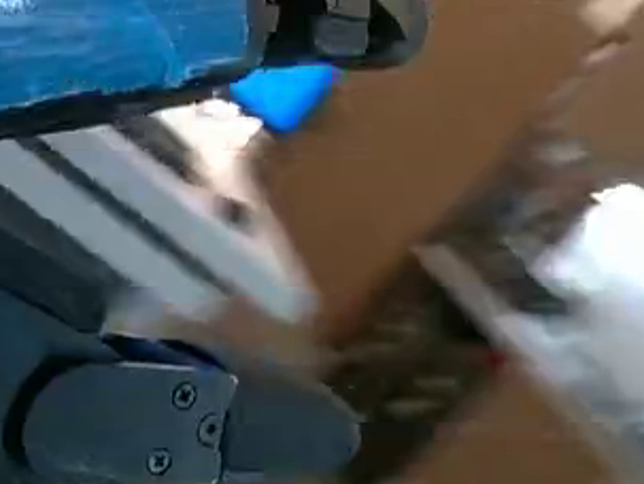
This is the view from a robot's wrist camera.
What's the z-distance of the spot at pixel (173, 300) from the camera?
Around 46.7 inches.
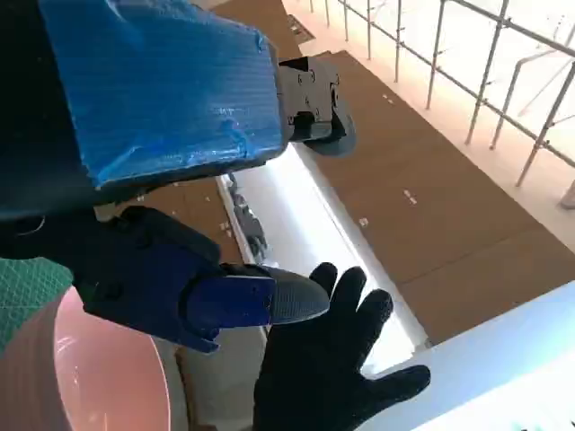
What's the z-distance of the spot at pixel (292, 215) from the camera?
Around 98.2 inches.
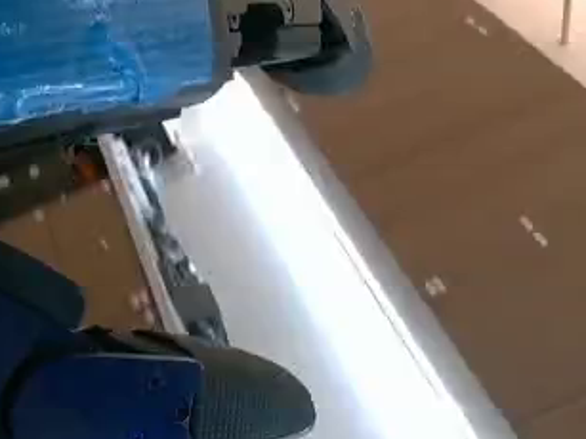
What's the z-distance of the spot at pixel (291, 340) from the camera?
Around 91.9 inches.
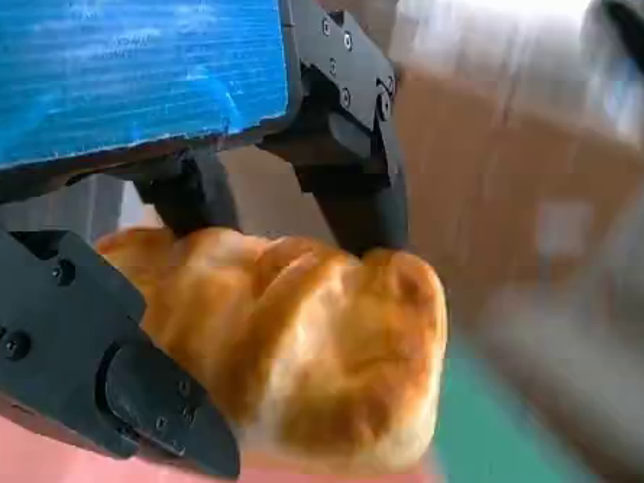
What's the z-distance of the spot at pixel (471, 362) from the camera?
Around 20.1 inches.
